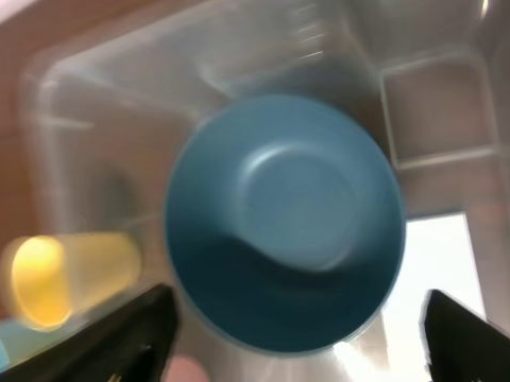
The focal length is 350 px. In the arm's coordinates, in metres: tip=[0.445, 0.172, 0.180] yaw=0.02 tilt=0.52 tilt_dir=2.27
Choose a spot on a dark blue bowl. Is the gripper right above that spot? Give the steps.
Dark blue bowl: at (285, 211)
Spot straight below the gripper: (378, 227)
Gap right in the picture: about -0.071 m
Gap up in the picture: about 0.013 m
Picture right, in the arm's axes = (cos(yaw), sin(yaw)) = (cos(0.02), sin(0.02)) = (1.000, 0.020)
Picture up, in the arm's axes = (-sin(yaw), cos(yaw)) = (-0.020, 1.000)
Move = gap right * picture right + gap up * picture up = -0.071 * (1.000, 0.020) + 0.013 * (-0.020, 1.000) = (-0.071, 0.012) m
New position = tip + move = (0.445, 0.172) + (-0.071, 0.012) = (0.374, 0.184) m
Length of the move = sqrt((-0.071)^2 + 0.012^2) = 0.072 m
Lined up (within 0.02 m)? 0.072 >= 0.02, so no
